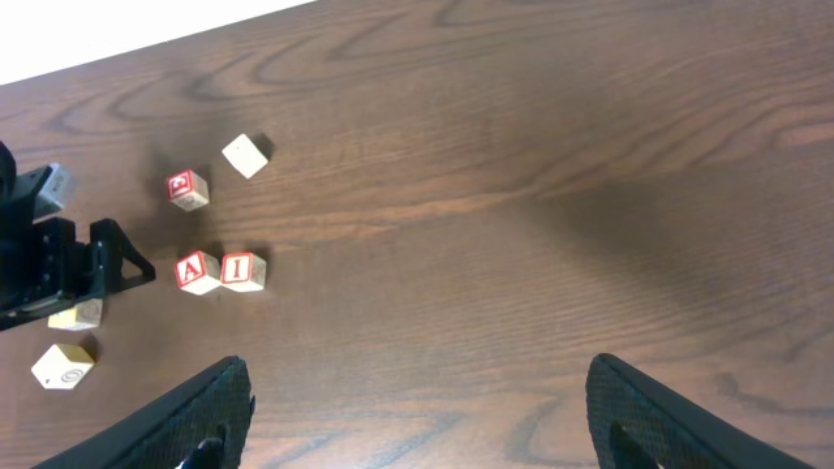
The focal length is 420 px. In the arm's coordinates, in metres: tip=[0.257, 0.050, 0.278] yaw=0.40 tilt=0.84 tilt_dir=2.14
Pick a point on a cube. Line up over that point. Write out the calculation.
Cube: at (198, 266)
Spot straight below the gripper: (476, 402)
Offset right in the image ~ -0.263 m
Offset up in the image ~ 0.123 m
Image right, in the arm's axes = (cos(yaw), sin(yaw)) = (cos(0.40), sin(0.40)) = (0.921, 0.389)
Image up, in the arm's axes = (-sin(yaw), cos(yaw)) = (-0.389, 0.921)
Move = offset right * image right + offset up * image up = -0.263 * (0.921, 0.389) + 0.123 * (-0.389, 0.921) = (-0.290, 0.011) m
Goal = tip + move = (0.257, 0.050) + (-0.290, 0.011) = (-0.033, 0.061) m
Distance to move = sqrt((-0.290)**2 + 0.011**2) = 0.290 m
Lined up before the move (within 0.02 m)? 0.290 >= 0.02, so no
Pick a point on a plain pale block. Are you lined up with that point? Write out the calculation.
Plain pale block: at (241, 151)
Spot straight below the gripper: (476, 402)
Offset right in the image ~ -0.237 m
Offset up in the image ~ 0.250 m
Image right, in the arm's axes = (cos(yaw), sin(yaw)) = (cos(0.40), sin(0.40)) = (0.921, 0.389)
Image up, in the arm's axes = (-sin(yaw), cos(yaw)) = (-0.389, 0.921)
Move = offset right * image right + offset up * image up = -0.237 * (0.921, 0.389) + 0.250 * (-0.389, 0.921) = (-0.316, 0.138) m
Goal = tip + move = (0.257, 0.050) + (-0.316, 0.138) = (-0.059, 0.188) m
Distance to move = sqrt((-0.316)**2 + 0.138**2) = 0.345 m
Lined up (within 0.02 m)? 0.345 >= 0.02, so no
